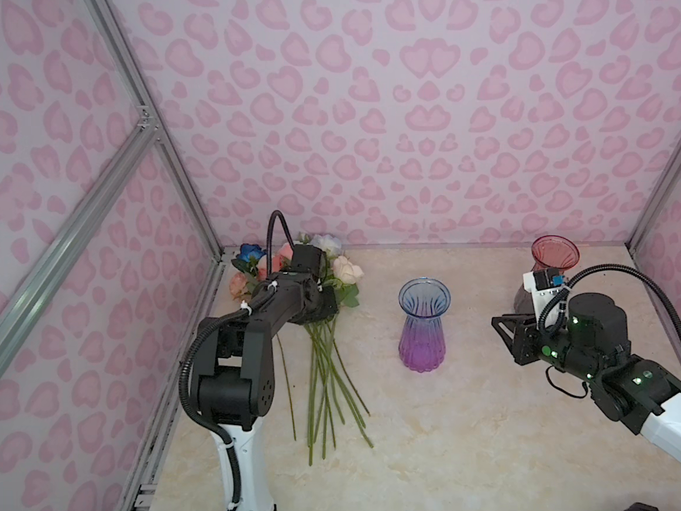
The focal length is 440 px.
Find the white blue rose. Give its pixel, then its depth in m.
(336, 242), 1.144 m
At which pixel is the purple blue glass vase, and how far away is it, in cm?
(424, 301), 89.5 cm
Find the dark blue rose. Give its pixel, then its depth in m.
(248, 253), 1.089 m
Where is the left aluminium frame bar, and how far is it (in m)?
(24, 284), 0.642 m
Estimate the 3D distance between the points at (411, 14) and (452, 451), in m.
0.85
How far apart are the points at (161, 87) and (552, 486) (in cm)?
112.9
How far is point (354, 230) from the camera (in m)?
1.23
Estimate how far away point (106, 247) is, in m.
0.85
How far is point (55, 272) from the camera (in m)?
0.67
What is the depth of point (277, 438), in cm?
89.4
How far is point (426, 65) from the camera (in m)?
0.90
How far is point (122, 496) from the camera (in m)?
0.87
